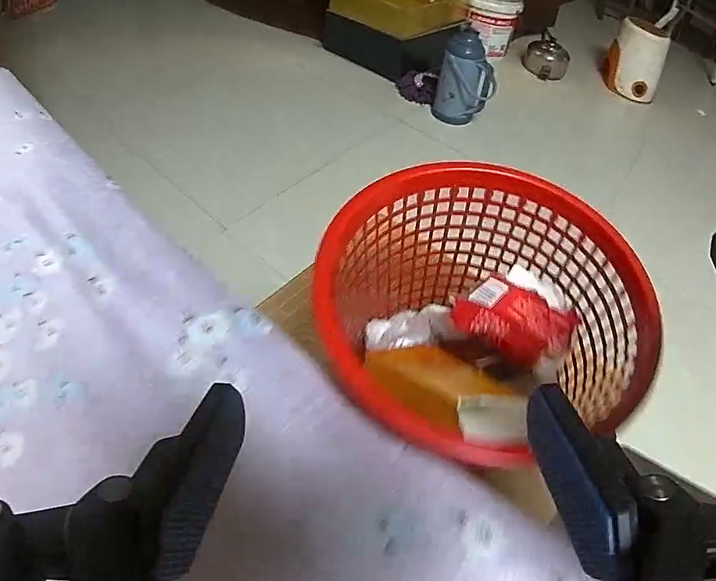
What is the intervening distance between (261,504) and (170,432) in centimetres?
6.0

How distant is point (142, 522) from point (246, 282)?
1.202 m

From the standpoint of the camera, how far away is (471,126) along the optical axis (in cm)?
172.7

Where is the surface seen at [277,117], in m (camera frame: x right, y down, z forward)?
(-0.305, -0.642, 1.700)

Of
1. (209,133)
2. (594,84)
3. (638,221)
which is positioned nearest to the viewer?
(638,221)

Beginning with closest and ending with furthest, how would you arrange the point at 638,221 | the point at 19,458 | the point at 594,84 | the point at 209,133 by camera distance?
the point at 19,458 < the point at 638,221 < the point at 209,133 < the point at 594,84

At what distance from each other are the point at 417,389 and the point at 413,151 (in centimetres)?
146.3

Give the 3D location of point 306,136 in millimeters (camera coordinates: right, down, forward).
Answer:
(-185, -541, 1632)

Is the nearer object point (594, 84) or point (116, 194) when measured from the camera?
point (116, 194)

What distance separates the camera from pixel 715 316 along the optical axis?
1.236 meters

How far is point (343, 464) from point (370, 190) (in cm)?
16.6

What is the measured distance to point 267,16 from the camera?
7.482 feet

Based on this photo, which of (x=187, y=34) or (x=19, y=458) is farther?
(x=187, y=34)

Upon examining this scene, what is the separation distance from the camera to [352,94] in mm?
1819

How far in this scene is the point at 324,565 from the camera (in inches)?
7.37

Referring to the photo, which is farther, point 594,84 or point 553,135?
point 594,84

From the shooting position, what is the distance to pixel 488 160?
1.607 m

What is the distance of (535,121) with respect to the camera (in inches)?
70.85

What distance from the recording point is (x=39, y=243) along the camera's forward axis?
29.8 centimetres

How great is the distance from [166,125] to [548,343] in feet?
5.720

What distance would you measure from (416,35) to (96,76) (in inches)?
59.94

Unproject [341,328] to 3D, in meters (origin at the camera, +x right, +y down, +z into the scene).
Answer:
(-0.008, 0.019, 0.239)

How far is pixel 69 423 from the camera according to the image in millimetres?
223
